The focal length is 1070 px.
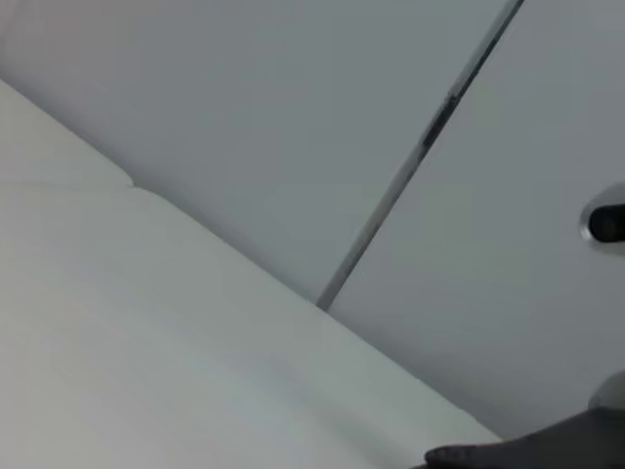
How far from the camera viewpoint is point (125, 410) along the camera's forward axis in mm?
529

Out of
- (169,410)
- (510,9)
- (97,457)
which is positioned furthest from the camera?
(510,9)

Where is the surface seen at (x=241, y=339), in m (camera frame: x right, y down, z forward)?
(-0.047, 0.070, 0.712)

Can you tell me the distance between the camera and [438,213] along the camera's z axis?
87.4 centimetres

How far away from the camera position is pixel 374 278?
0.89 metres

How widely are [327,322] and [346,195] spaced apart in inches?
4.30

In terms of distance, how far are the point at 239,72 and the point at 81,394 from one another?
453mm

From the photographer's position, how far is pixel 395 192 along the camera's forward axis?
2.895 ft

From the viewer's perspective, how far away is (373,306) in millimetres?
894

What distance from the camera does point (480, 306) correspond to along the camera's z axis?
869 mm

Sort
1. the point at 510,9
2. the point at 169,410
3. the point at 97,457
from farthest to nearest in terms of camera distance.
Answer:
the point at 510,9 > the point at 169,410 > the point at 97,457

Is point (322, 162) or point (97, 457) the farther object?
point (322, 162)

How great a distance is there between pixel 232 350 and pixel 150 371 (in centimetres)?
10.5

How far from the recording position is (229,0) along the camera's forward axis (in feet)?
2.99

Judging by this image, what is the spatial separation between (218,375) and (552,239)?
0.33 metres

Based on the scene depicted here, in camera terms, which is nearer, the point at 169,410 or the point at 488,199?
the point at 169,410

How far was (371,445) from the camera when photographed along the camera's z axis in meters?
0.67

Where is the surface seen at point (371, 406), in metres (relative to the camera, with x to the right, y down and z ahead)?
(0.040, 0.118, 0.736)

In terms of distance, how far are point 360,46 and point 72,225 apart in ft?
0.96

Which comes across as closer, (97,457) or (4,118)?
(97,457)

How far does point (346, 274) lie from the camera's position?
0.90 metres

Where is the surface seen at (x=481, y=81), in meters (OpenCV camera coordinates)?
(0.135, -0.122, 0.855)

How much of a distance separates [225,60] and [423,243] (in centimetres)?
23.2
